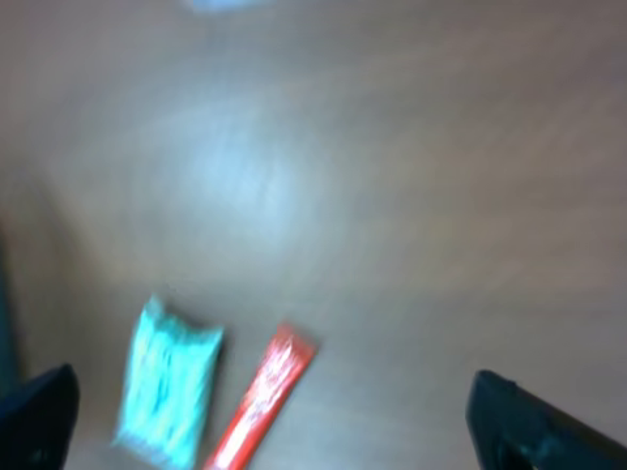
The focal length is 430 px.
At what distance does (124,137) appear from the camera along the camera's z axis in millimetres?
371

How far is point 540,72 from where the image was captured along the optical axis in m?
0.23

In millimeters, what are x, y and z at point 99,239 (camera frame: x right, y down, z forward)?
(-211, 4, 399)

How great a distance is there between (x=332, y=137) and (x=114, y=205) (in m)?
0.23

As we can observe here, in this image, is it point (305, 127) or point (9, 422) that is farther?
point (305, 127)

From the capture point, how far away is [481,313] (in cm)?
25.7

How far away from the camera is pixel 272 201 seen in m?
0.31

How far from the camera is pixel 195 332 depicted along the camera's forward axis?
1.167ft

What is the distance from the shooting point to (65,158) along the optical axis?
411mm

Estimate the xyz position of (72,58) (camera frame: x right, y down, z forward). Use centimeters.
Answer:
(-23.6, -17.4, 39.2)

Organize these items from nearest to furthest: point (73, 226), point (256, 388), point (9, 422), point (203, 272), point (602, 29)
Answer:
point (9, 422) < point (602, 29) < point (256, 388) < point (203, 272) < point (73, 226)

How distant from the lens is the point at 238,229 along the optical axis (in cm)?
32.6

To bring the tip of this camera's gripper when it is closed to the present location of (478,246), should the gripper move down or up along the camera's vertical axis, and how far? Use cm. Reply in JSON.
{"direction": "up", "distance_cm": 2.8}

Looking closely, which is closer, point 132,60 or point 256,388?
point 256,388

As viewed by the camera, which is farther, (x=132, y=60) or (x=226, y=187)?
(x=132, y=60)

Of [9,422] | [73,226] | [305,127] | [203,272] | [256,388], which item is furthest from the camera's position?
[73,226]

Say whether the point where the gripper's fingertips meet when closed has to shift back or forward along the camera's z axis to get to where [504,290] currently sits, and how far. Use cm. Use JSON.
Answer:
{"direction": "forward", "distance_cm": 15.6}

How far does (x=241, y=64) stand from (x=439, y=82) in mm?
144

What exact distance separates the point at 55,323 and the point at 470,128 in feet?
1.49

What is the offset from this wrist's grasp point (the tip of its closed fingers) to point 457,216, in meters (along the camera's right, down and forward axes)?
(0.093, -0.046, 0.163)

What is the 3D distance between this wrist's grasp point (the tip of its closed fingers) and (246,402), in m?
0.25

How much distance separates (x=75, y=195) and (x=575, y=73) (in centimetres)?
42.0

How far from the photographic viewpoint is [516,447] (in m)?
0.08

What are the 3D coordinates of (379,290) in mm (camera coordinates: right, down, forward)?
(42, 36, 282)

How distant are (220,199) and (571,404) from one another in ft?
0.85

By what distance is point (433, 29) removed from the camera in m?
0.25

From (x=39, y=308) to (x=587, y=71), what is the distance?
1.748 ft
